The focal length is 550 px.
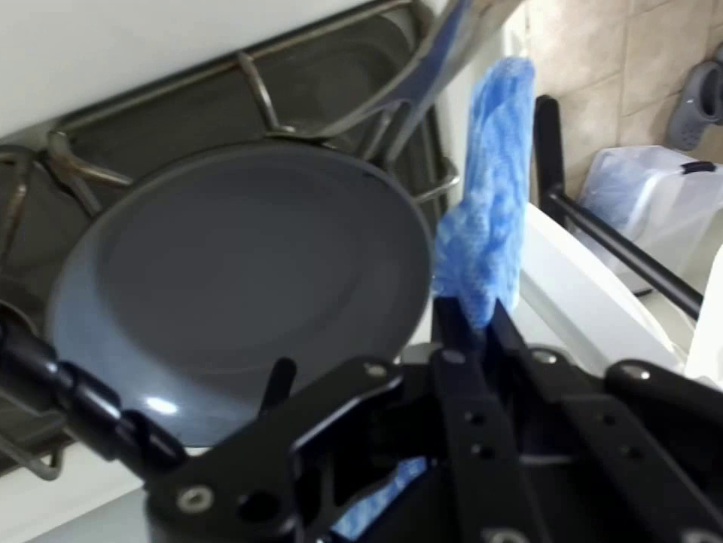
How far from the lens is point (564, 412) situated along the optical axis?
0.324 ft

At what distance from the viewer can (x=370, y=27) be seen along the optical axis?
0.311 meters

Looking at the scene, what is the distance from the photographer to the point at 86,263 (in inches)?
10.44

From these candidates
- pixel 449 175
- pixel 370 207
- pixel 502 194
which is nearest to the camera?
pixel 502 194

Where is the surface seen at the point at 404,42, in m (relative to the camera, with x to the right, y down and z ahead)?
(0.025, -0.134, 0.325)

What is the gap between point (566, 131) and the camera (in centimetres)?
162.6

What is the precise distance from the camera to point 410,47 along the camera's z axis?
0.328 meters

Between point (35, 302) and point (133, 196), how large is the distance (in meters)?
0.137

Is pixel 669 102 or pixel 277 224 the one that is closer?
pixel 277 224

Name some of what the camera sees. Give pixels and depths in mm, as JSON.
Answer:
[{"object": "towel", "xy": [487, 173], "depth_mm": 152}]

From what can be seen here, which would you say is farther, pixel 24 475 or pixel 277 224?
pixel 24 475

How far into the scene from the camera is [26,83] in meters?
0.266

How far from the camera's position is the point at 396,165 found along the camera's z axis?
0.372 meters

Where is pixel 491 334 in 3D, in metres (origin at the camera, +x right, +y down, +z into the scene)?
(0.034, 0.016, 0.144)

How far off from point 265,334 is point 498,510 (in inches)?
13.62

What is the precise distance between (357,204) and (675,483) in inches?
10.34

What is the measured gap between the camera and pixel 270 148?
264 mm

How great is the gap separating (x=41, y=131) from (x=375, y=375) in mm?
252
